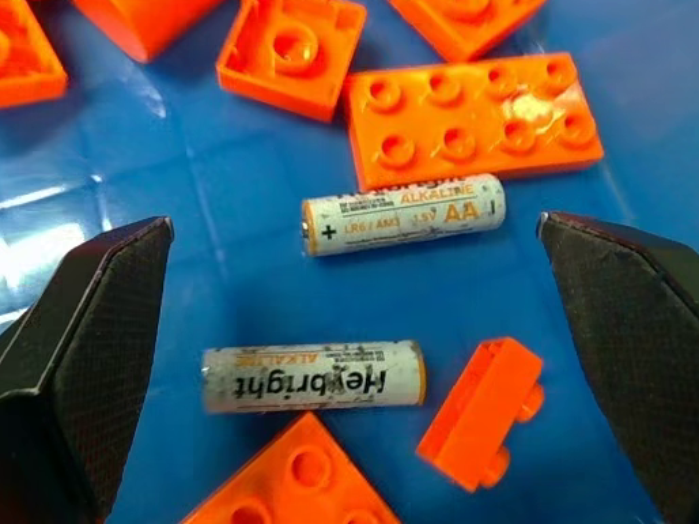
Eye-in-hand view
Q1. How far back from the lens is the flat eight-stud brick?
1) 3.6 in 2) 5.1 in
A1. 2) 5.1 in

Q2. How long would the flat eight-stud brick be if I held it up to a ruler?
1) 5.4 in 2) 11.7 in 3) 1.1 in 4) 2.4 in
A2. 4) 2.4 in

